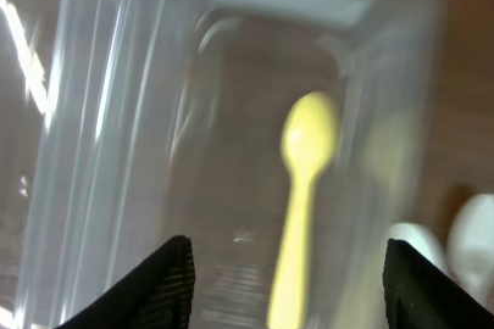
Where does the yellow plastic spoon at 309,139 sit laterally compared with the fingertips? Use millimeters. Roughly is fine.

12 mm to the right

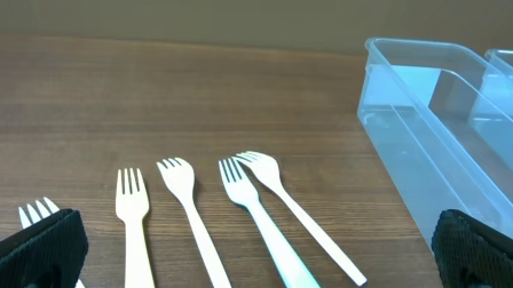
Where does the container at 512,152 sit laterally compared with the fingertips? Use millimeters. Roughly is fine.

279 mm to the right

